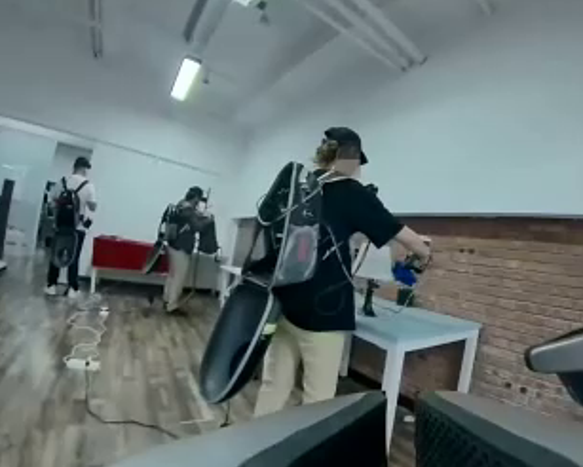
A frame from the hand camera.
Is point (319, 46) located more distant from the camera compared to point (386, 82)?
yes
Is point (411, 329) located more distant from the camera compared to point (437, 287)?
no
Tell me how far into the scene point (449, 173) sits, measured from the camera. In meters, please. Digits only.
1.7
